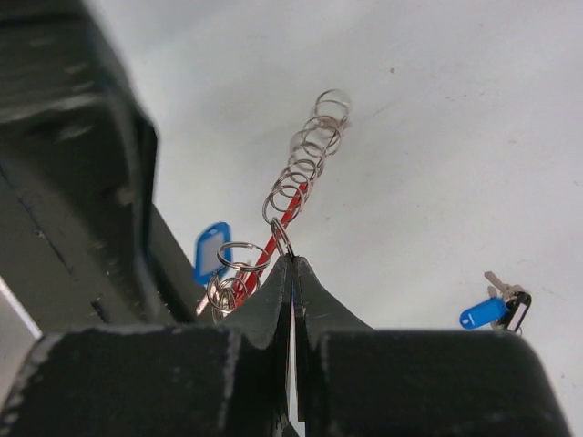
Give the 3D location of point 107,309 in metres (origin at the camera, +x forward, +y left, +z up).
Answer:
(0.339, 0.180, -0.085)

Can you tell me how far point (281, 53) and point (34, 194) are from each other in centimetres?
25.3

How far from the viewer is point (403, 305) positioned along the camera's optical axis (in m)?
0.357

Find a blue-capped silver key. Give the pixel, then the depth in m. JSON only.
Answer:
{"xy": [481, 313], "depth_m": 0.359}

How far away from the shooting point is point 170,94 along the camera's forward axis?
0.309 m

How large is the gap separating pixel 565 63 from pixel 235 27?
0.298 metres

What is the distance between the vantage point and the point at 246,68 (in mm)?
308

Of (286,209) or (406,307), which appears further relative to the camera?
(406,307)

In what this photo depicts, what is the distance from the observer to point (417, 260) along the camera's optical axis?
0.349 m

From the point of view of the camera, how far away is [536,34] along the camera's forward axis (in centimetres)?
31.4

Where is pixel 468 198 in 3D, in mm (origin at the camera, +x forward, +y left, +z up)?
(340, -166, 21)

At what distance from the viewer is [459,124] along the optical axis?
326 millimetres

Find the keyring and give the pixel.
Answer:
(305, 164)

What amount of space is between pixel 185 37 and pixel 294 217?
0.181 m

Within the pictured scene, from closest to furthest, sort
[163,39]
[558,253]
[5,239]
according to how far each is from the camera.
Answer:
1. [163,39]
2. [5,239]
3. [558,253]

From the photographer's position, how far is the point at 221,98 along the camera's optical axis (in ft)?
1.022

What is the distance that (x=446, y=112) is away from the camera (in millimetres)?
323

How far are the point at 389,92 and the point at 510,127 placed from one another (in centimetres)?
12.0

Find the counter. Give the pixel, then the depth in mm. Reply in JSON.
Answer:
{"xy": [455, 137], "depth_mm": 328}

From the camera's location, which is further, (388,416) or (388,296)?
(388,296)
